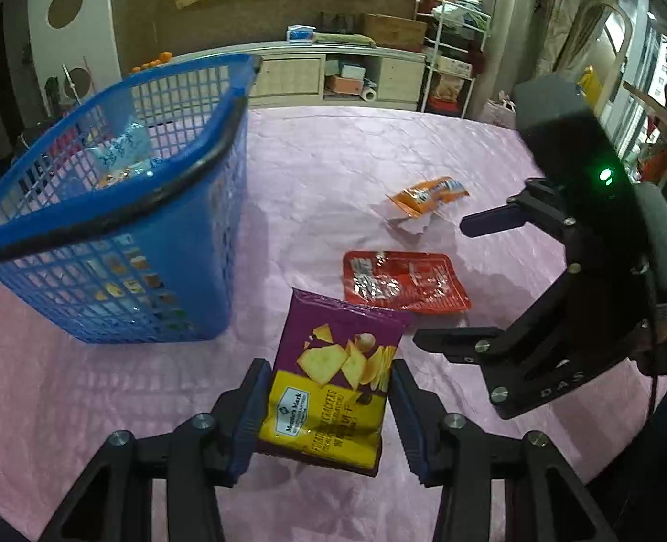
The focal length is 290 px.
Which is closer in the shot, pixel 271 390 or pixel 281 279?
pixel 271 390

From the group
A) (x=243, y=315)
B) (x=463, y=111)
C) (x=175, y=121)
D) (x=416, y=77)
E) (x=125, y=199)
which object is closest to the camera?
(x=125, y=199)

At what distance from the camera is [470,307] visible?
190 millimetres

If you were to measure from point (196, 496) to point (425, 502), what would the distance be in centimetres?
13.3

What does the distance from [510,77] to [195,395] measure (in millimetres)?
2082

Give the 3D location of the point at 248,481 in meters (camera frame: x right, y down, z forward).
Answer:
(-0.044, 0.108, 0.118)

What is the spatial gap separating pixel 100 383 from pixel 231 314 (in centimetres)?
10.7

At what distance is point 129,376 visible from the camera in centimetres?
14.4

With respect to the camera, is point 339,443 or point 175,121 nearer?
point 339,443

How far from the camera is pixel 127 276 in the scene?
0.100 metres

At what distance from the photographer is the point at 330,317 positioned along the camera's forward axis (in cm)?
11.5

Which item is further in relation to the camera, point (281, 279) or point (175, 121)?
point (175, 121)

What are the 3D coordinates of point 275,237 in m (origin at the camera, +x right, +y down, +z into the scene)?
(-0.047, -0.027, 0.235)

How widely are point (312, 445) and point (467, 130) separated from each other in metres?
0.536

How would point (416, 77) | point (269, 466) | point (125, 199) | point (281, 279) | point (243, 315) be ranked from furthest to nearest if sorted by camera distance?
point (416, 77)
point (281, 279)
point (243, 315)
point (269, 466)
point (125, 199)

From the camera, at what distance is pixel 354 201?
27.4 centimetres

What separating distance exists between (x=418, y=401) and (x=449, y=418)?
1.4 cm

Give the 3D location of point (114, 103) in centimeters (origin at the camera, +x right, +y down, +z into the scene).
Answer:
(-21.8, -17.4, 19.7)

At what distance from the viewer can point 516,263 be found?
0.243 metres

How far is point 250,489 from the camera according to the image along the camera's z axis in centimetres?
11.6

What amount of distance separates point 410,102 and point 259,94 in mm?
847

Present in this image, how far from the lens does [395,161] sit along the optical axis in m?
0.336

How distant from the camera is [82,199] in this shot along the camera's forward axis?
2.36 inches
